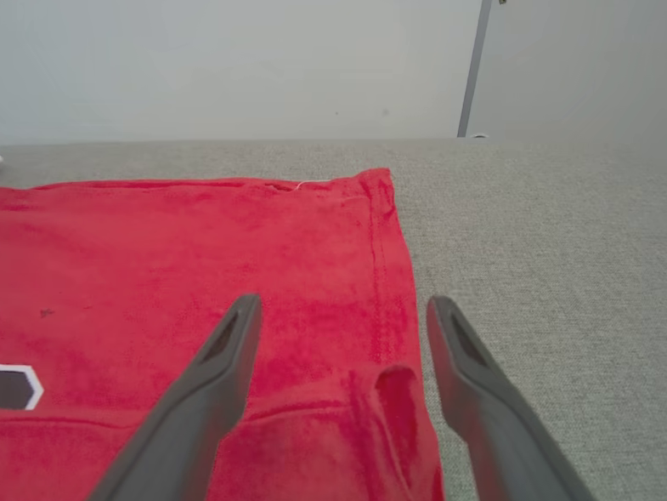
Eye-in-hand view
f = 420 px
Q: Hey, which is nearer the camera, pixel (458,281) or pixel (216,48)? Use a full sentence.
A: For pixel (458,281) versus pixel (216,48), closer to the camera is pixel (458,281).
Q: Taking depth into account, what's the distance between pixel (458,281) and pixel (509,262)? Use a full sentence.
A: Measured in 3D, the distance from pixel (458,281) to pixel (509,262) is 3.6 centimeters.
Q: Depth to pixel (271,69), please. Tell me briefly.
A: The scene depth at pixel (271,69) is 51.4 centimeters.
Q: Verify: pixel (509,262) has smaller depth from the camera than pixel (410,68).
A: yes
Q: Tell me the distance from the viewpoint to pixel (644,344). Tell me briefly.
A: The distance from the camera to pixel (644,344) is 18.7 centimeters.
Q: I want to know how far pixel (640,135) is from the camera. Tell me briefly.
A: From the lens, pixel (640,135) is about 61.5 centimeters away.
